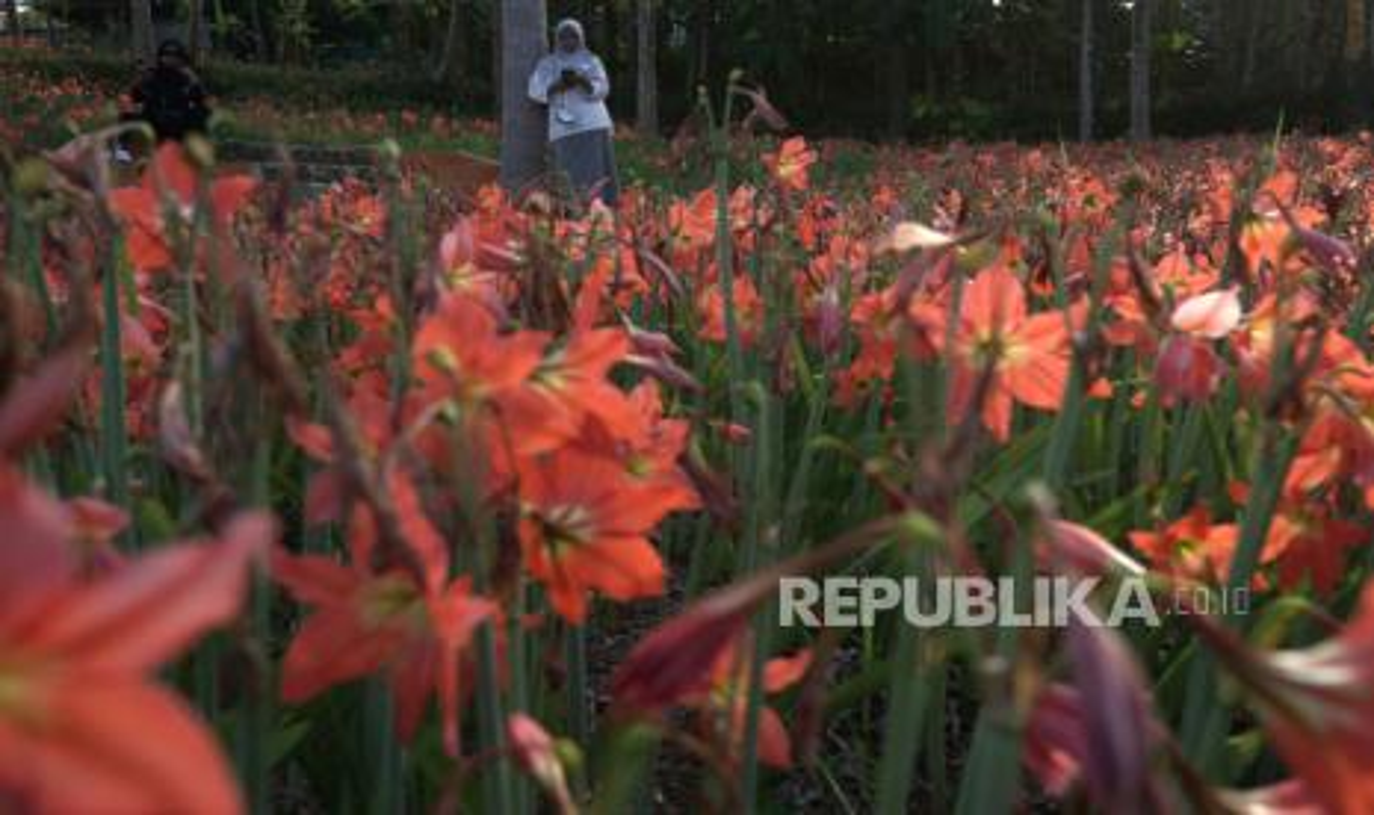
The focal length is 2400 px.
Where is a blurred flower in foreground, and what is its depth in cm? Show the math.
Location: (172, 199)
Endpoints: (128, 225), (243, 175)
Apparent size = √((243 - 128)² + (225 - 175)²) = 125 px
Actual size ≈ 12.0 cm
Distance from the camera = focal length · actual size / apparent size = 2400 · 12.0 / 125 = 230.4 cm
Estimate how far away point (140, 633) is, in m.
1.820
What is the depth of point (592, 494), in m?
2.131
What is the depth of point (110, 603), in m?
1.822
